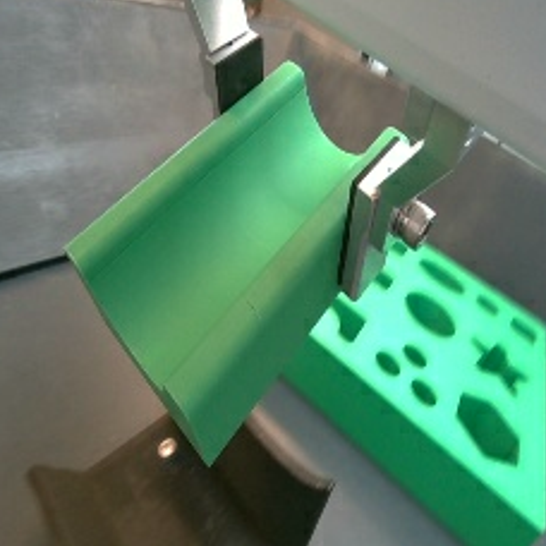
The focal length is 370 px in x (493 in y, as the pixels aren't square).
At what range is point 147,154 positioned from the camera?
0.424m

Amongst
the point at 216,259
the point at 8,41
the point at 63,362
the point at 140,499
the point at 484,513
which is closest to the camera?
the point at 216,259

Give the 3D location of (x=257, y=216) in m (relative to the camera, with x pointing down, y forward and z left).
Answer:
(-0.016, 0.140, 0.006)

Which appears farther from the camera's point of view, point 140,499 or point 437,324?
point 437,324

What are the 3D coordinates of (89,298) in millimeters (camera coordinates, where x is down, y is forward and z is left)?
(17, 334, 164)

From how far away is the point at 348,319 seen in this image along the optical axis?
34.3 cm

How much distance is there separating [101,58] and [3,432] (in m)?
0.303

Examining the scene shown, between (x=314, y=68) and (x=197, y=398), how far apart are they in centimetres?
62.5

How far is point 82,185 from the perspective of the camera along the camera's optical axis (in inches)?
14.65

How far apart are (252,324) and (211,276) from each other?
0.095ft

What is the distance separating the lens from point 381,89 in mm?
580

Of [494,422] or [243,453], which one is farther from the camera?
[494,422]

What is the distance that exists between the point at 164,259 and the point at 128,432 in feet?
0.569

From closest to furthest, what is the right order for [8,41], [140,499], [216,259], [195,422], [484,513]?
[195,422], [216,259], [140,499], [484,513], [8,41]

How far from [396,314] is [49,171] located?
1.125ft

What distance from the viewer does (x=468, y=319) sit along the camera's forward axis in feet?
1.235

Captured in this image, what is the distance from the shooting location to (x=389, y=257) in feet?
1.377

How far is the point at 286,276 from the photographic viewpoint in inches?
4.41

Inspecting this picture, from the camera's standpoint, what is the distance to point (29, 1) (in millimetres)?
369

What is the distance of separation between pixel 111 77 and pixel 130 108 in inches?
1.19

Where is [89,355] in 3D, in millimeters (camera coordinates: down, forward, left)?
(49, 296, 145)

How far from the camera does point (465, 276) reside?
17.20 inches

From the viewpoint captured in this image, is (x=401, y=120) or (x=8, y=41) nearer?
(x=8, y=41)
